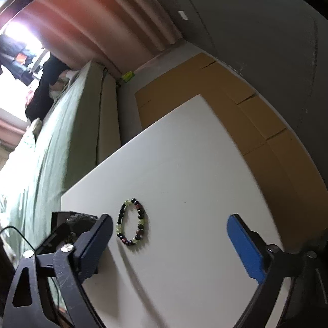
(1) What's the distance to point (120, 110) from the camera position (m)? Answer in a sentence.
Solution: The distance from the camera to point (120, 110) is 1.207 metres.
(2) which one is more distant the table near (192, 156) or point (93, 126)
Answer in a sentence.
Solution: Ranking the table near (192, 156) and point (93, 126) by depth, the farther comes out as point (93, 126).
(3) Say the depth of point (70, 135). Use m. Answer in a sentence.
Solution: Point (70, 135) has a depth from the camera of 0.538 metres.
(4) camera to point (139, 244) distance pls
Use m. Answer in a sentence.
Solution: The estimated depth of point (139, 244) from the camera is 0.191 metres.
